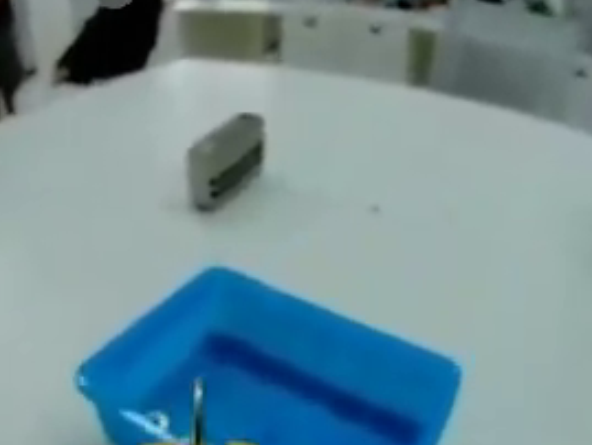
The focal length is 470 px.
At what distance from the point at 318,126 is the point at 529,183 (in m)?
0.326

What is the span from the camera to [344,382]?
276 mm

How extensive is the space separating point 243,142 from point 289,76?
0.560 metres

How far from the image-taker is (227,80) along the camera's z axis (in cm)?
95.0

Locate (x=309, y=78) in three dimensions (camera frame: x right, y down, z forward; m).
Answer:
(0.036, -0.310, 0.981)

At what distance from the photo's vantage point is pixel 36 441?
22.1 centimetres

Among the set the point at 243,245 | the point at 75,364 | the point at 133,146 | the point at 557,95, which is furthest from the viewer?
the point at 557,95

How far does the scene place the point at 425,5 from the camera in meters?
4.597

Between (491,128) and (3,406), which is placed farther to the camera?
(491,128)

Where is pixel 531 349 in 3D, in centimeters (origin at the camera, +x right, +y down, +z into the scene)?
(18.7, 9.6, 32.2)

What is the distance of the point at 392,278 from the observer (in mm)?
391

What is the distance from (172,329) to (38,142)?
506 mm

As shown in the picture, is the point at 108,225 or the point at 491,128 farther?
the point at 491,128

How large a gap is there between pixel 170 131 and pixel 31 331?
433 millimetres

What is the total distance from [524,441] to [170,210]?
0.383 meters

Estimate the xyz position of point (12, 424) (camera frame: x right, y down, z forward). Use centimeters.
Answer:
(-16.7, 12.7, 22.7)

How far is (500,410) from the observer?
0.893 ft

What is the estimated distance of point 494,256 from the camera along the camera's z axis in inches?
16.74

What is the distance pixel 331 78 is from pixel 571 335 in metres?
0.792

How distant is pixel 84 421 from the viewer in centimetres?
24.1

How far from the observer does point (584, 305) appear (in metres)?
0.367

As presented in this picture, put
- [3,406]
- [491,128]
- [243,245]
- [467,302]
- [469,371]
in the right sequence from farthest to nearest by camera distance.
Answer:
[491,128]
[243,245]
[467,302]
[469,371]
[3,406]

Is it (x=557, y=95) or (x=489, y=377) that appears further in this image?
(x=557, y=95)
